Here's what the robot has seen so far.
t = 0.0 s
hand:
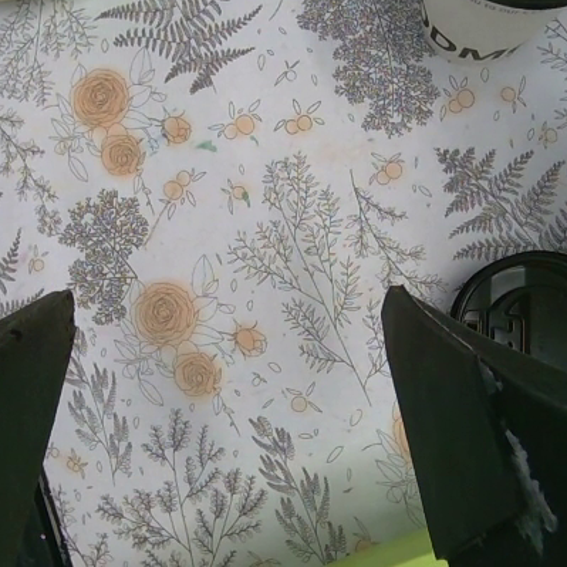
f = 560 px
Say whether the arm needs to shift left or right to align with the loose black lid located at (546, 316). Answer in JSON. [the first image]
{"answer": "right"}
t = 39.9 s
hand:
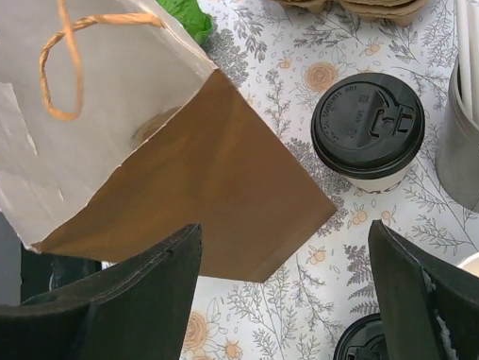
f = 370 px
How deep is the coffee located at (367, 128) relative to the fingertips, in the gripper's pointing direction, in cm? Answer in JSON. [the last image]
{"answer_cm": 13.5}
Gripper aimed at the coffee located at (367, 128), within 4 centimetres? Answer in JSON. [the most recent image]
{"answer": false}
